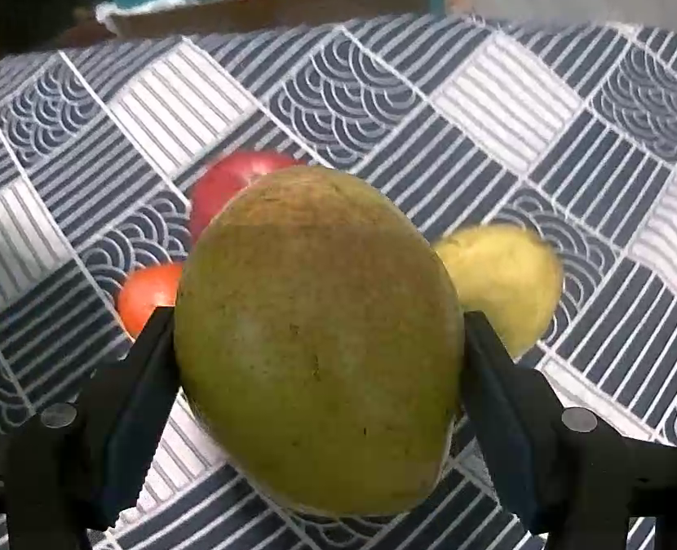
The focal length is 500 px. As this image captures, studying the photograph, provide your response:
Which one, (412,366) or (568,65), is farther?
(568,65)

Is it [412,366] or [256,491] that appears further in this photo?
[256,491]

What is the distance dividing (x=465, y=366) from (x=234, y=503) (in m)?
0.162

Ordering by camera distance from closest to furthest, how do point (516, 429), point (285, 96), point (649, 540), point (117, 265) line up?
point (516, 429)
point (649, 540)
point (117, 265)
point (285, 96)

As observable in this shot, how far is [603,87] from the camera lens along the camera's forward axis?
0.282 metres

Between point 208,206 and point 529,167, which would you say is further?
point 529,167

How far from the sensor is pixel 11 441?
0.067 metres

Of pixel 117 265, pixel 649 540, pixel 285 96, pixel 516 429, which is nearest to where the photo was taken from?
pixel 516 429

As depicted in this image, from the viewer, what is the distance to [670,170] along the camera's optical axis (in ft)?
0.853

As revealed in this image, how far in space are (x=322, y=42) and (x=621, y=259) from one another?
8.77 inches

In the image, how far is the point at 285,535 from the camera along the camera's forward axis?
20.7cm

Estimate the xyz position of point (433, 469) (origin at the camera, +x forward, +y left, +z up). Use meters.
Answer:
(0.096, -0.019, -0.040)

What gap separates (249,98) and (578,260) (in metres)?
0.218

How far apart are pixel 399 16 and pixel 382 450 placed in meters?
0.294

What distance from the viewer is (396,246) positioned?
0.311 feet

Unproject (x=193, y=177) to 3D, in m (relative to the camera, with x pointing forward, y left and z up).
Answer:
(0.287, 0.086, 0.057)

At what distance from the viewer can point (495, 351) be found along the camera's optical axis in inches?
3.81

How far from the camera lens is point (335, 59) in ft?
0.963

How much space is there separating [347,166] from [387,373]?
0.214 meters

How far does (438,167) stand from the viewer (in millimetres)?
281

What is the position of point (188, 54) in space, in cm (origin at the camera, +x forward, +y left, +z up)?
(29.7, 9.9, 14.3)

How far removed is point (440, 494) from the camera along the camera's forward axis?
0.707ft

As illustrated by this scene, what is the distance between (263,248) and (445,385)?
1.70 inches
